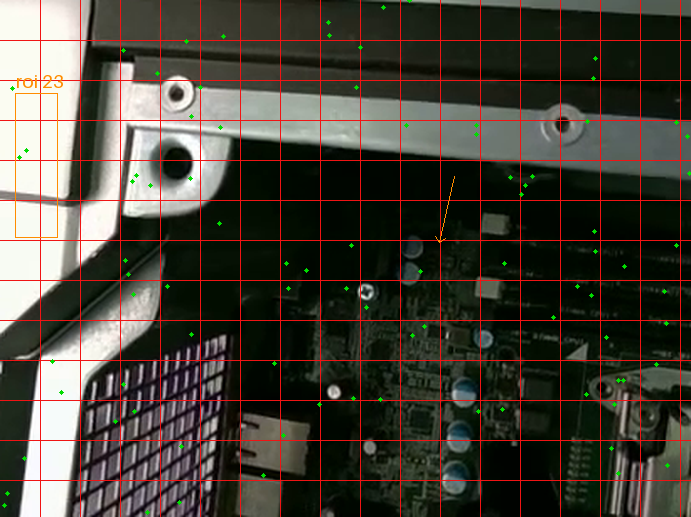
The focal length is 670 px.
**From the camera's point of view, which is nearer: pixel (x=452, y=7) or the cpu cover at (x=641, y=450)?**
pixel (x=452, y=7)

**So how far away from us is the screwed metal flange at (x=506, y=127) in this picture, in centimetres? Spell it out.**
eight centimetres

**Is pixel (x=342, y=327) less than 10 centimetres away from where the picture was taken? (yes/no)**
no

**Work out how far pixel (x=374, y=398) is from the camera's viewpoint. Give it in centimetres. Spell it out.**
twenty-three centimetres

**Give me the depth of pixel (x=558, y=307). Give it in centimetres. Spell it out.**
twenty-two centimetres

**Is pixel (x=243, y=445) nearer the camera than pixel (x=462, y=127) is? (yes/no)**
no

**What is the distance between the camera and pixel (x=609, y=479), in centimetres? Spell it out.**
twenty-two centimetres

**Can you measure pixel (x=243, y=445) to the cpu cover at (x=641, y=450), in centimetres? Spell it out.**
thirteen centimetres

